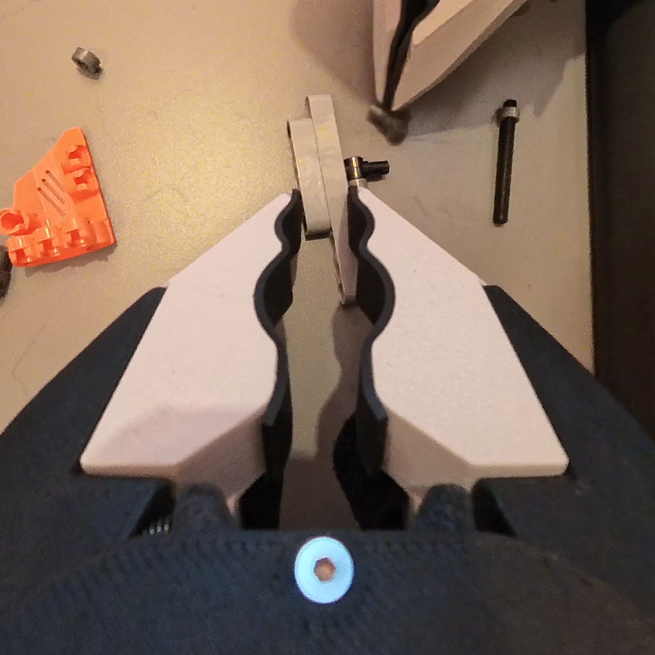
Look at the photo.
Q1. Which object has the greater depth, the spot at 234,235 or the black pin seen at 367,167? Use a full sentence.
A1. Between the black pin seen at 367,167 and the spot at 234,235, the one that lies farther from the camera is the black pin seen at 367,167.

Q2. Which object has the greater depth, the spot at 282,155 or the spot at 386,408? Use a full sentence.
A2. Between the spot at 386,408 and the spot at 282,155, the one that lies farther from the camera is the spot at 282,155.

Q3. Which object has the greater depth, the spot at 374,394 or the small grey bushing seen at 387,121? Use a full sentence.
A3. Between the small grey bushing seen at 387,121 and the spot at 374,394, the one that lies farther from the camera is the small grey bushing seen at 387,121.

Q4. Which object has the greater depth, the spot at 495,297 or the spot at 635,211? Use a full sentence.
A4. Between the spot at 635,211 and the spot at 495,297, the one that lies farther from the camera is the spot at 635,211.

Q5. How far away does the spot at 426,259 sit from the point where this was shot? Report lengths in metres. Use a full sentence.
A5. The spot at 426,259 appears at a camera distance of 0.101 m.

